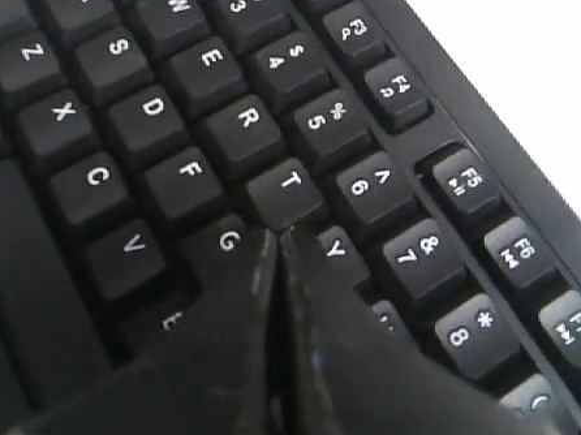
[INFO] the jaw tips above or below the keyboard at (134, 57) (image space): below
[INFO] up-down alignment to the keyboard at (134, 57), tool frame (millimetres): 34 up
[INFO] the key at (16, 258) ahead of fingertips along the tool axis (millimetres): 24
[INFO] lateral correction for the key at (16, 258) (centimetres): 5.7 to the left
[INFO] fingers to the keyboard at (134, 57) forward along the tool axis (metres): 0.057
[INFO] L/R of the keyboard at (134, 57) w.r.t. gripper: left
